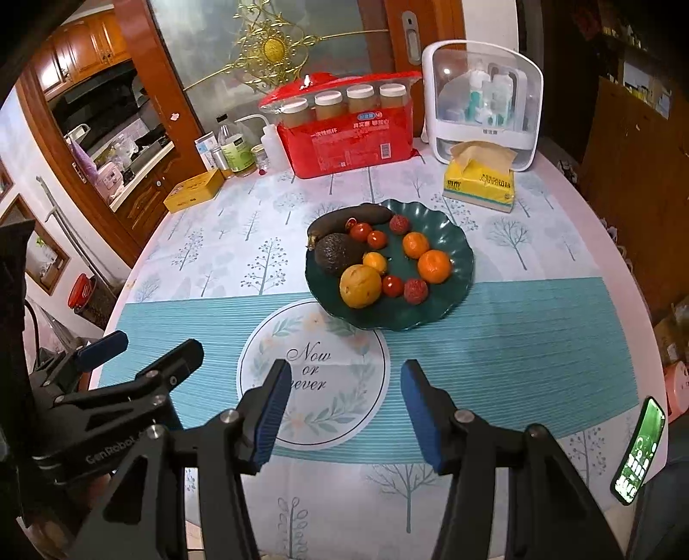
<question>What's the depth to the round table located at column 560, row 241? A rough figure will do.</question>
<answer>Roughly 0.35 metres.</answer>
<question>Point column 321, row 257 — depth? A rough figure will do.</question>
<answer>The depth is 0.35 metres.</answer>
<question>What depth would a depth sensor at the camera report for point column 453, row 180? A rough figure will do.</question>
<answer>Maybe 0.41 metres.</answer>
